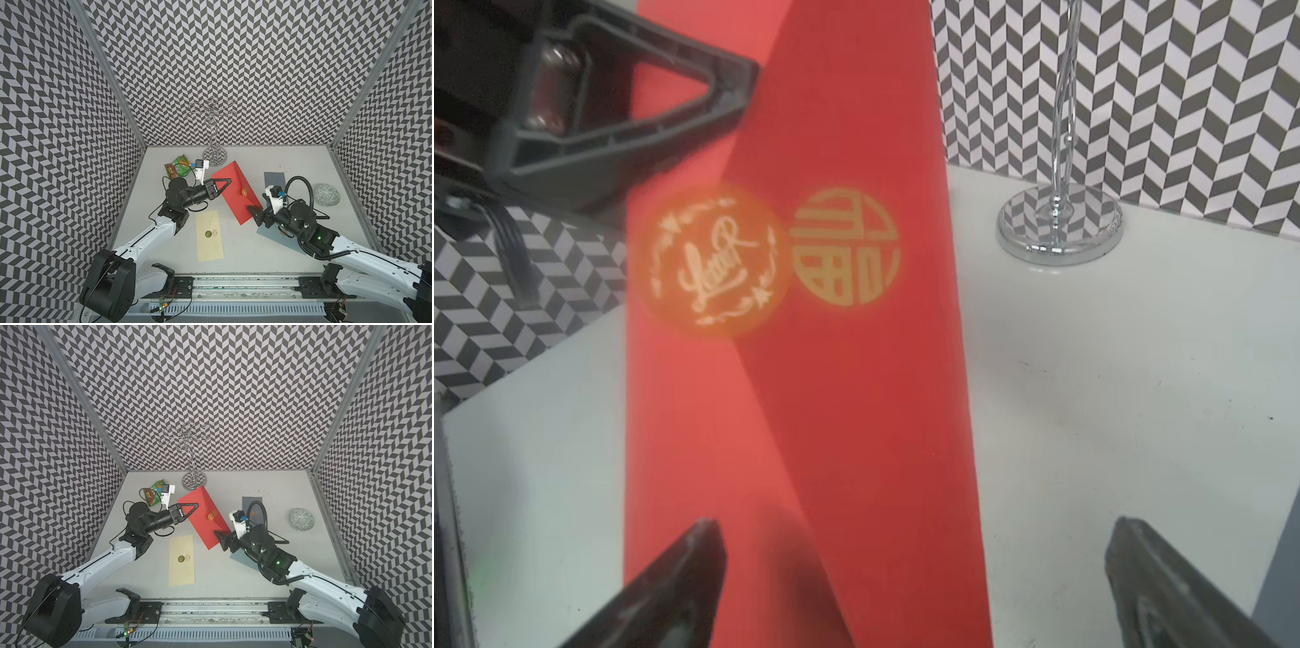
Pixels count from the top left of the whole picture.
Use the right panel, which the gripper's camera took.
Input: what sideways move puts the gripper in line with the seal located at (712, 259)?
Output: It's 4.7 cm left.
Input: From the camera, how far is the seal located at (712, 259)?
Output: 11.3 cm, roughly.
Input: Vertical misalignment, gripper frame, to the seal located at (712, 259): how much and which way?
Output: 4.4 cm up in the tool frame.
